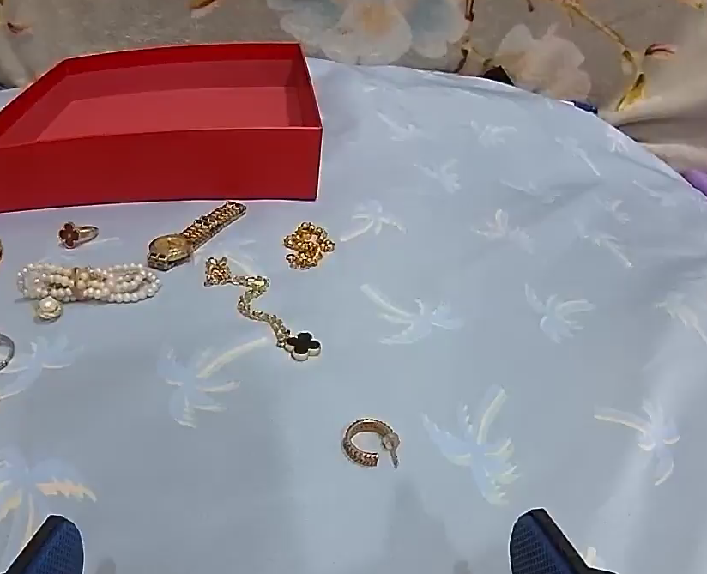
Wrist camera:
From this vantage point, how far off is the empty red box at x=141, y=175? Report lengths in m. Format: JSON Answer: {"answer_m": 0.302}
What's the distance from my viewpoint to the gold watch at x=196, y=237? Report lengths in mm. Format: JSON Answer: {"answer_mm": 277}
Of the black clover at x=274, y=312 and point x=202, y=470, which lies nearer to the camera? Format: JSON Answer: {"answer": "point x=202, y=470"}
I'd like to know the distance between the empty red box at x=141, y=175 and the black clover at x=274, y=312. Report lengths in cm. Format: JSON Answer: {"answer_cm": 14.1}
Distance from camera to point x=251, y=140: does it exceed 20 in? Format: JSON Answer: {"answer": false}
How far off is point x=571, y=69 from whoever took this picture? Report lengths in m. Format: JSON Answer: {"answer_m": 0.576}
